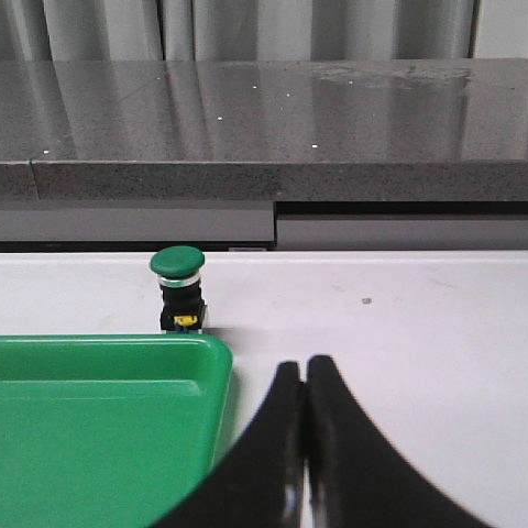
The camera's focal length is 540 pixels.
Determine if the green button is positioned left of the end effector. yes
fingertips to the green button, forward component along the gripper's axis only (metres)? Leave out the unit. 0.258
